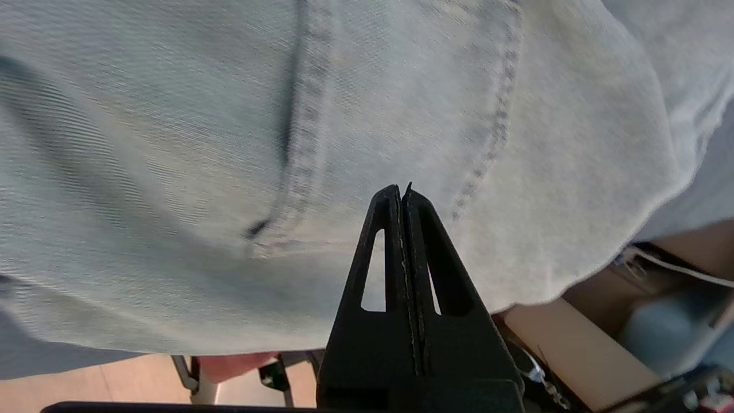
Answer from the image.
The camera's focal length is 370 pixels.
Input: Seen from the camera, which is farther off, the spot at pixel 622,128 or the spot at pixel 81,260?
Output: the spot at pixel 622,128
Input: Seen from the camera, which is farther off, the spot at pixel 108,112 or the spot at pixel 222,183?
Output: the spot at pixel 222,183
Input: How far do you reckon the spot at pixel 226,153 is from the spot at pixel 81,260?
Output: 5.6 cm
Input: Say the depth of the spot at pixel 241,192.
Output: 13.8 cm
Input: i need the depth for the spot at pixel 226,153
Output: 12.7 cm
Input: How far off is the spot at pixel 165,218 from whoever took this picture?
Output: 13.5 cm
